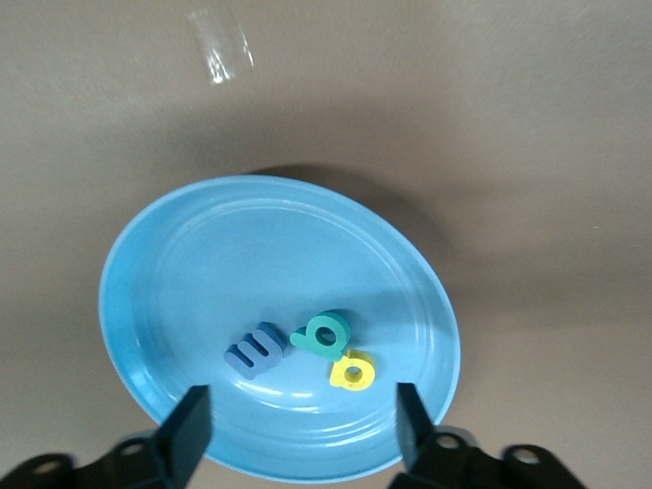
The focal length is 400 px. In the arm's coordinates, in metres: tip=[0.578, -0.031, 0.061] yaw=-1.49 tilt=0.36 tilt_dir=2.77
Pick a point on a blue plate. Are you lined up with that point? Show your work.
Blue plate: pixel (229, 254)
Going straight down, the gripper lands at: (326, 323)
Gap right in the picture ≈ -0.053 m
Gap up in the picture ≈ 0.035 m
Picture right, in the arm's axes = (cos(yaw), sin(yaw)) = (cos(-1.49), sin(-1.49)) = (0.081, -0.997)
Picture up, in the arm's axes = (-sin(yaw), cos(yaw)) = (0.997, 0.081)
Move = gap right × picture right + gap up × picture up = -0.053 × (0.081, -0.997) + 0.035 × (0.997, 0.081) = (0.031, 0.056) m
Goal = tip + move = (0.578, -0.031) + (0.031, 0.056) = (0.609, 0.025) m
Length of the move = √(0.031² + 0.056²) = 0.064 m
Lined up (within 0.02 m)? 0.064 ≥ 0.02, so no
